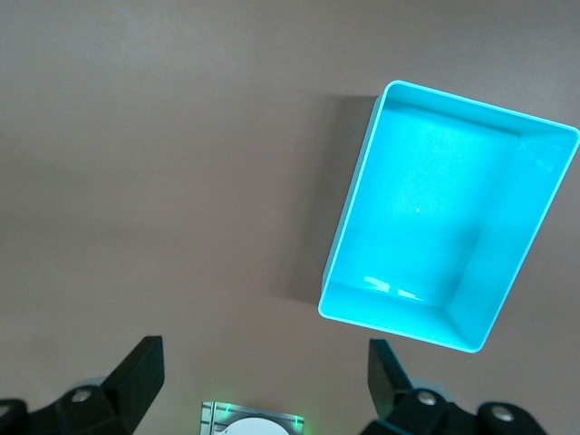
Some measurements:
distance camera to the spot at pixel (366, 318): 18.9 inches
distance camera to the turquoise bin at (358, 217): 21.6 inches
distance camera to the spot at pixel (440, 48): 18.8 inches
distance camera to the spot at pixel (241, 229): 22.1 inches
distance camera to the spot at pixel (144, 323): 24.4 inches
distance camera to the spot at pixel (273, 64): 19.4 inches
